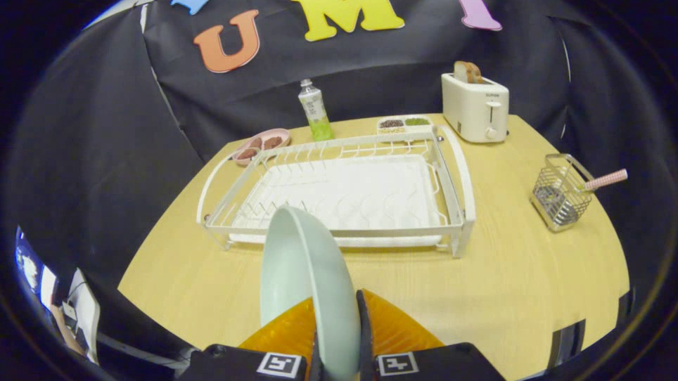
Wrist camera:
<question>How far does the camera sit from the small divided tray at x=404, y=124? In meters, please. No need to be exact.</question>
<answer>0.67 meters.</answer>
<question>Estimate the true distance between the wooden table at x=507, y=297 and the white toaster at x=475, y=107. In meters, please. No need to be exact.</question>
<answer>0.45 meters.</answer>
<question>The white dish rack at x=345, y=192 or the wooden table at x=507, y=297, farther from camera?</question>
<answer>The white dish rack.</answer>
